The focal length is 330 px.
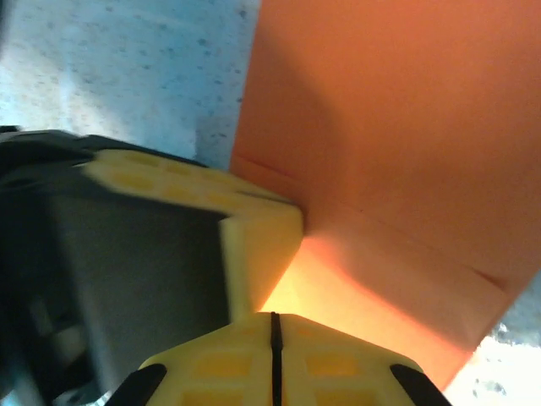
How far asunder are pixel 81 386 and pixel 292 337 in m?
0.060

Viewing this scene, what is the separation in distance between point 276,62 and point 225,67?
0.070 feet

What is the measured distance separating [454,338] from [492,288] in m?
0.019

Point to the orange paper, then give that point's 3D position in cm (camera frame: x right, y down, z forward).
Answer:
(397, 127), at (3.4, -2.1, 8.8)

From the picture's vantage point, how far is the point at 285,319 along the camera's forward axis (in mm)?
83

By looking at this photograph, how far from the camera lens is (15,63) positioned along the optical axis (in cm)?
20.4

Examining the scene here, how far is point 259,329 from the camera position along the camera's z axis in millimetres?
78

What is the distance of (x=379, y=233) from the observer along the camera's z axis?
0.323 ft

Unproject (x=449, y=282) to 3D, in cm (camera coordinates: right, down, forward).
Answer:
(4.9, 2.1, 9.0)

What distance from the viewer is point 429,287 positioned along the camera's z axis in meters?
0.094

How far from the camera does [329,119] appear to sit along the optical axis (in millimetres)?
98

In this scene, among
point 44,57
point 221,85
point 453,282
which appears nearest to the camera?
point 453,282

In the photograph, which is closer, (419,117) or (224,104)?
(419,117)

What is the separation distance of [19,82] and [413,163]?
242mm

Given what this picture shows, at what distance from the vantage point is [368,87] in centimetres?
9.0

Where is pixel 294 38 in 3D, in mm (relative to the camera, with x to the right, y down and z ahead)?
(7, -50, 98)

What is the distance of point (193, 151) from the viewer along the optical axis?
134 millimetres

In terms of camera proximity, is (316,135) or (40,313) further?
(316,135)
